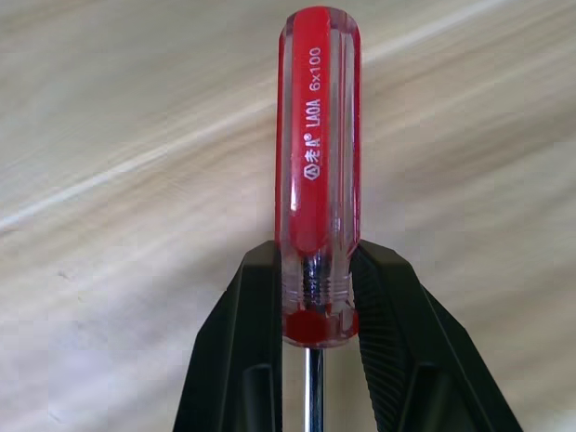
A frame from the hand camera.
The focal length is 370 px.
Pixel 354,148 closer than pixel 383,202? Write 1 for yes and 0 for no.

1

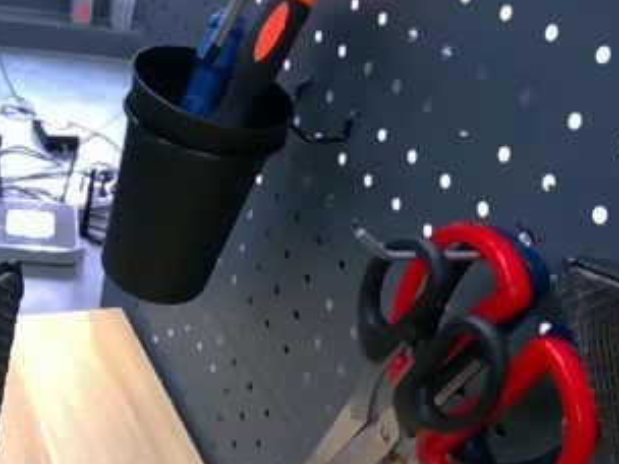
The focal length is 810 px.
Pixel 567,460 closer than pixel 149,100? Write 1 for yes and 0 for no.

1

